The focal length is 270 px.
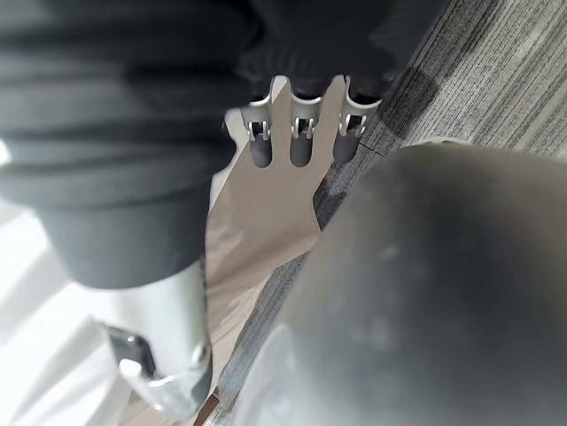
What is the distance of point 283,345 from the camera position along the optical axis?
0.281 feet

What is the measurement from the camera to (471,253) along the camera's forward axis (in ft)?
0.29

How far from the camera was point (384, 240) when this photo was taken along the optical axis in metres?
0.10

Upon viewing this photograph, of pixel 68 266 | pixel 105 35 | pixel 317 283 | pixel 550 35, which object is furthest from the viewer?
pixel 550 35

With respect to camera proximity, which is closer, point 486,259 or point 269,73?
point 269,73

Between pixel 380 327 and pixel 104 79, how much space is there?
0.09 metres

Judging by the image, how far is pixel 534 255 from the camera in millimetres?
84

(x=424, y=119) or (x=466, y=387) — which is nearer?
(x=466, y=387)

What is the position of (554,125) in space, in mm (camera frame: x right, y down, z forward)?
(559, -197, 526)

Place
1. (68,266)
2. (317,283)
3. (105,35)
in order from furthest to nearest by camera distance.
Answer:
(317,283) > (68,266) > (105,35)

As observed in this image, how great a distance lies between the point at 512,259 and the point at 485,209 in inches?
0.95

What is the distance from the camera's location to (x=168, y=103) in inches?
1.94

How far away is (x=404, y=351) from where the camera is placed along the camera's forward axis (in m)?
0.07

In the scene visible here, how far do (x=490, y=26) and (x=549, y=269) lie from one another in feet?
2.26

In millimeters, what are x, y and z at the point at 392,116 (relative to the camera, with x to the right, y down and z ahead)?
(266, -244, 612)

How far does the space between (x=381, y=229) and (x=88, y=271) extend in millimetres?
99

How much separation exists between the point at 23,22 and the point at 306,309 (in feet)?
0.31

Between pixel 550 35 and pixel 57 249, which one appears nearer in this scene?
pixel 57 249

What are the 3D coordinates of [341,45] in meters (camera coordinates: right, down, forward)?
(0.015, -0.040, 0.061)

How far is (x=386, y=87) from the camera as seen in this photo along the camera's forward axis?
0.351 ft

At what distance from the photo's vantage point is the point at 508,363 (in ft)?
0.21

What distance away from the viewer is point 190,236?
0.229 feet
